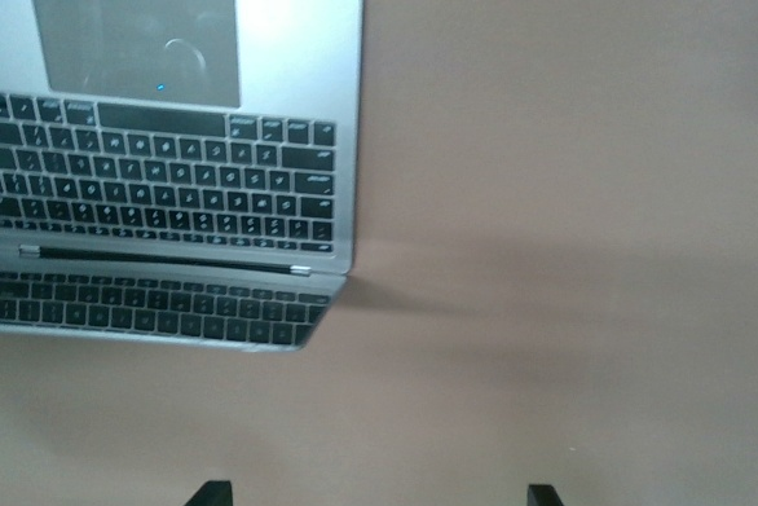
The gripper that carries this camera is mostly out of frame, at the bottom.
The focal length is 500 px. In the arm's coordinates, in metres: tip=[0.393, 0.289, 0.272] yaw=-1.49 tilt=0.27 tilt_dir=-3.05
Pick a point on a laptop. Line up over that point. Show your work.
Laptop: pixel (179, 135)
Going straight down, the gripper lands at: (399, 260)
Gap right in the image ≈ -0.163 m
Gap up in the image ≈ 0.102 m
Image right, in the arm's axes = (cos(yaw), sin(yaw)) = (cos(-1.49), sin(-1.49)) = (0.081, -0.997)
Image up, in the arm's axes = (-sin(yaw), cos(yaw)) = (0.997, 0.081)
Move = gap right × image right + gap up × image up = -0.163 × (0.081, -0.997) + 0.102 × (0.997, 0.081) = (0.088, 0.171) m
Goal = tip + move = (0.393, 0.289) + (0.088, 0.171) = (0.481, 0.460) m
Distance to move = √(0.088² + 0.171²) = 0.192 m
Lined up to begin with (within 0.02 m)? 0.192 ≥ 0.02, so no
